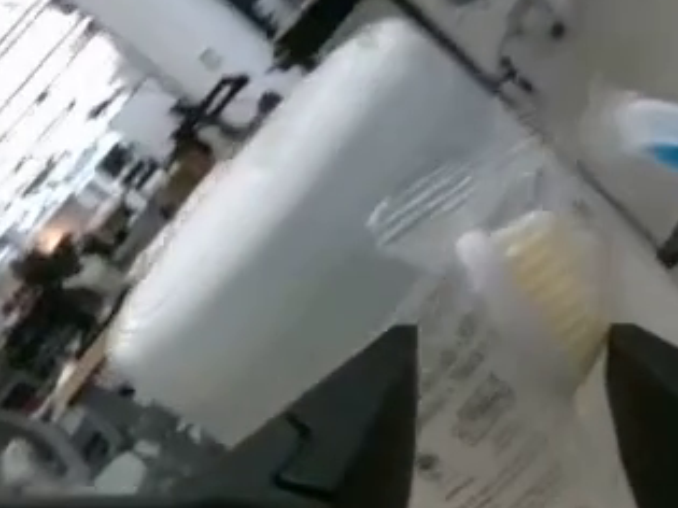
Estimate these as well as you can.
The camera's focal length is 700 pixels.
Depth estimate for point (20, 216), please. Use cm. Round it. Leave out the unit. 418
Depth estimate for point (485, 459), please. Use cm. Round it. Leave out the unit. 14
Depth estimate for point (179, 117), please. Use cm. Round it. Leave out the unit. 322
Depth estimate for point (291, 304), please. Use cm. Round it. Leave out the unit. 13
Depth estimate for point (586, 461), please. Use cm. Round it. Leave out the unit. 14
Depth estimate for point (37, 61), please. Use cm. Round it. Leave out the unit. 399
